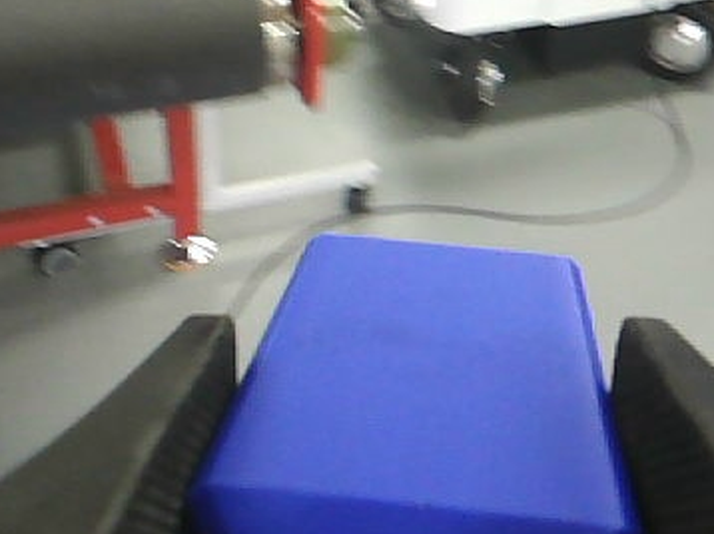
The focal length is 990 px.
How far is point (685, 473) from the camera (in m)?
0.091
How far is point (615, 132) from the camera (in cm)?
197.4
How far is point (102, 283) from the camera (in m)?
1.525
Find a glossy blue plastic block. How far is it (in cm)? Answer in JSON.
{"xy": [411, 489], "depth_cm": 9.5}
